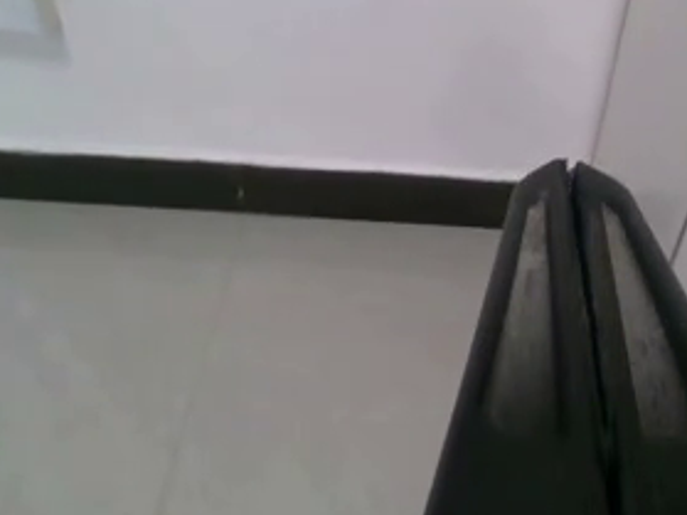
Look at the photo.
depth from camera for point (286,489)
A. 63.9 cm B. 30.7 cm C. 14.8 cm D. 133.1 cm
A.
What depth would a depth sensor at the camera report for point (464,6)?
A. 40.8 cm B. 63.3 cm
B.
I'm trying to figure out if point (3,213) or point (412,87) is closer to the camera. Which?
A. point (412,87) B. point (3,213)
A.
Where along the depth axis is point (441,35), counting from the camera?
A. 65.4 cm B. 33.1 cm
A.
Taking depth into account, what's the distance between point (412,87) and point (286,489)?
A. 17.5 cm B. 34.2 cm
B.
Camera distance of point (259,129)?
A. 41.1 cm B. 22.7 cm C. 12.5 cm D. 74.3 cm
D.
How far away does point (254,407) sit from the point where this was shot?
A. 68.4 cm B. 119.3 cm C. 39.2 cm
A.
